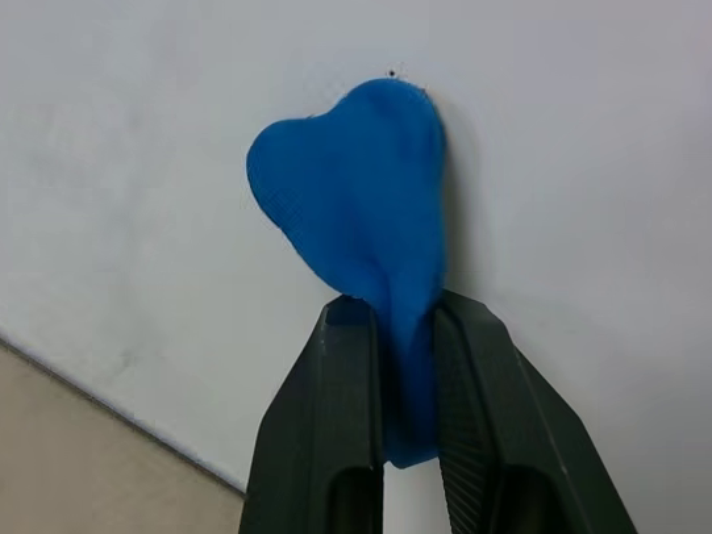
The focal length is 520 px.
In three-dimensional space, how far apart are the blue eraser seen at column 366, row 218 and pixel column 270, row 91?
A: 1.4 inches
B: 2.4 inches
A

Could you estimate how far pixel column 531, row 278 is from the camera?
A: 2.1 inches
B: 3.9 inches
B

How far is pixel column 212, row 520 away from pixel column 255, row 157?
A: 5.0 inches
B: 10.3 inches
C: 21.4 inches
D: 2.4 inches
A

